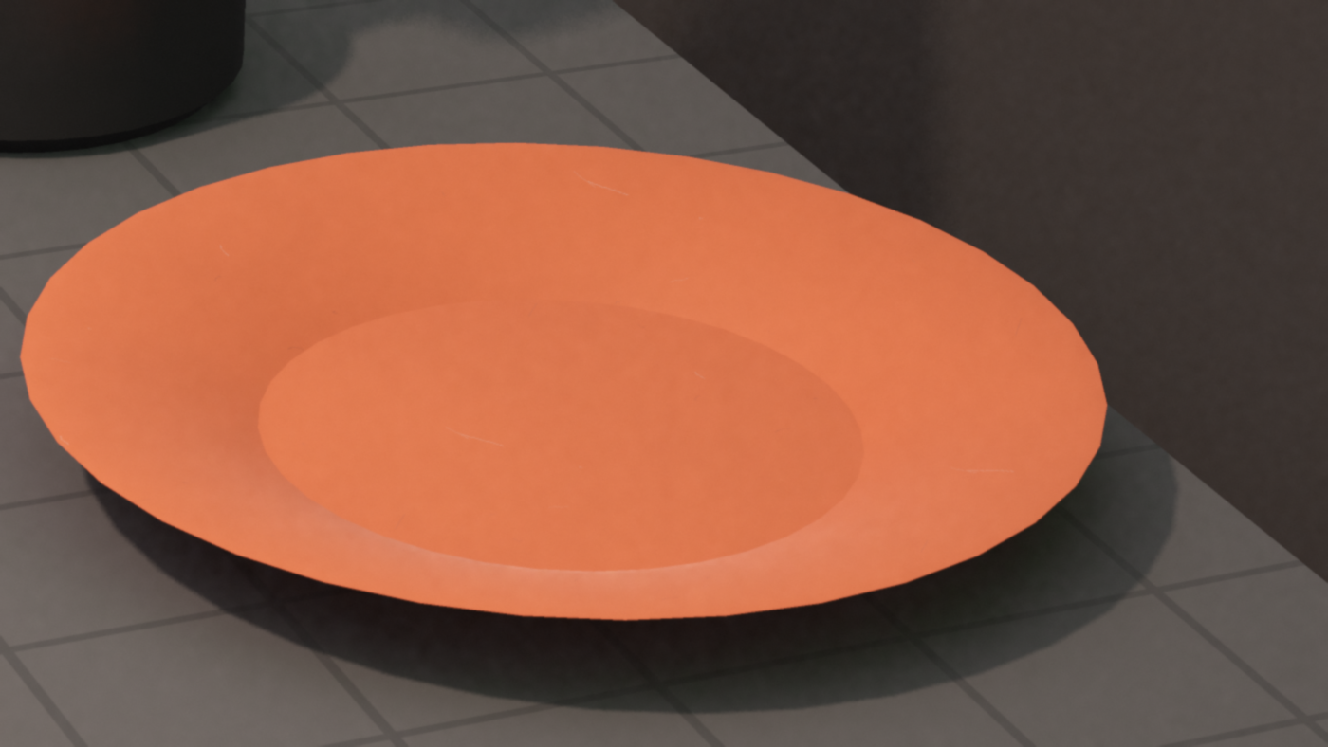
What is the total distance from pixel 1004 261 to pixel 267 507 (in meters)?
0.307

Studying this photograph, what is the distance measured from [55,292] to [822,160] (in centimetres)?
31.8

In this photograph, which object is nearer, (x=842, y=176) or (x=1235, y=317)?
(x=1235, y=317)

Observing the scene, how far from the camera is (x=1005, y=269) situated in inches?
34.51

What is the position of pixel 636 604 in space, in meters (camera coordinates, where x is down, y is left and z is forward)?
(0.032, 0.004, 0.770)

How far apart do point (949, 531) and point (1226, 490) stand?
226 mm

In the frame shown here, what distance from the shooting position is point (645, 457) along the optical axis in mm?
835

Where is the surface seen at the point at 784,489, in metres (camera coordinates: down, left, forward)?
(0.017, -0.018, 0.828)

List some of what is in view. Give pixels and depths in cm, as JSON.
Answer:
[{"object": "plate", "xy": [563, 381], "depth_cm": 85.7}]

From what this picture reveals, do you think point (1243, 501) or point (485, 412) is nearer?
point (485, 412)

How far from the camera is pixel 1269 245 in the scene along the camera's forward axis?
3.246 feet

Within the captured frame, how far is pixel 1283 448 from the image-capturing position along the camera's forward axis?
0.995m

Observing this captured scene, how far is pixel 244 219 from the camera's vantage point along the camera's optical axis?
88.0 cm

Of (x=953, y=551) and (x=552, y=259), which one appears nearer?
(x=953, y=551)

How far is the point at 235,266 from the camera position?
0.869 meters

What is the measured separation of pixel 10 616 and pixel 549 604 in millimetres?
79

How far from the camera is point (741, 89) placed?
1166 mm

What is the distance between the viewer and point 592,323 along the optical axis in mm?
876
